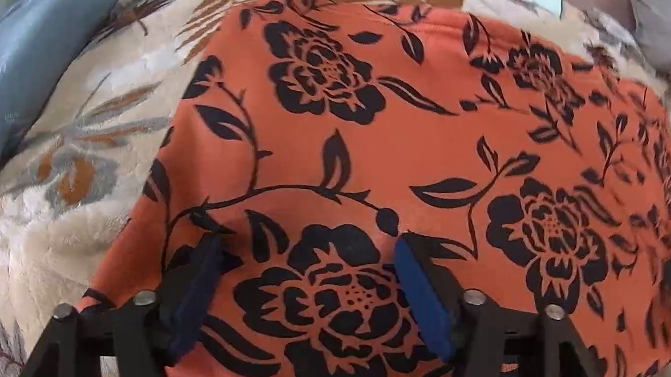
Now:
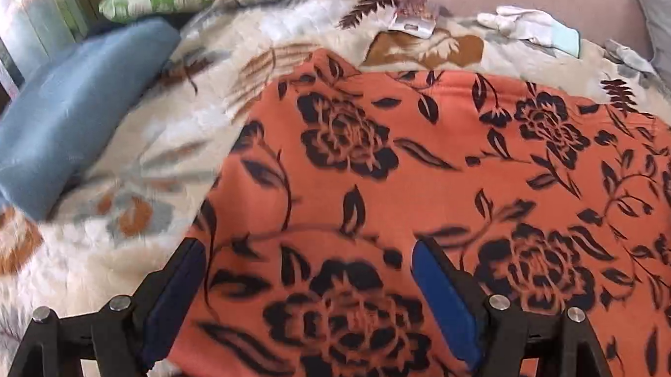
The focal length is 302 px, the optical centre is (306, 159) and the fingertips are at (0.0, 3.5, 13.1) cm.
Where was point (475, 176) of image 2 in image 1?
[473, 123]
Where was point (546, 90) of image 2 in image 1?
[539, 42]
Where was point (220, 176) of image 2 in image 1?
[172, 128]
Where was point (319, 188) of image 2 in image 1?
[292, 136]
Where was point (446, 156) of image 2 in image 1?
[439, 98]
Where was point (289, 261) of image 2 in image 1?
[261, 229]
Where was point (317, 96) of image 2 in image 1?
[286, 25]
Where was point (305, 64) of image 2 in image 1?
out of view
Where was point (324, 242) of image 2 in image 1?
[302, 203]
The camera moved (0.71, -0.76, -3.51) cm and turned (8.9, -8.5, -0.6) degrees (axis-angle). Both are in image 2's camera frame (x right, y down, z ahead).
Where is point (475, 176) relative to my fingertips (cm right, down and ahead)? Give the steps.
In image 1: (473, 123)
Lens distortion: significant, but it mostly cancels in the depth
Corrected for the turn = (473, 123) rotated by (-8.9, 8.5, 0.6) degrees = (536, 171)
Parallax in x = 536 - 475 = 61 px
Pixels from centre = 536 - 306 = 230 px
Depth = (focal length * move right - pixels from centre * move ahead) / parallax = (302 * 0.71 - 230 * (-3.51)) / 61 = (214.42 - (-807.3)) / 61 = 1021.72 / 61 = 16.7 cm
Right of the camera: about 10.5 cm
Down from the camera: about 1.1 cm
From the fingertips = (right, down, depth) - fingertips = (10.5, 1.1, 16.7) - (0.0, 3.5, 13.1) = (10.5, -2.4, 3.6) cm
Between the fingers? no
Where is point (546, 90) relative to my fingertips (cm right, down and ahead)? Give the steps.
In image 1: (539, 42)
Lens distortion: too large to triangulate
Estimated depth: about 19.0 cm
Right of the camera: about 20.2 cm
Down from the camera: about -5.8 cm
From the fingertips = (right, down, depth) - fingertips = (20.2, -5.8, 19.0) - (0.0, 3.5, 13.1) = (20.2, -9.3, 5.9) cm
Between the fingers? no
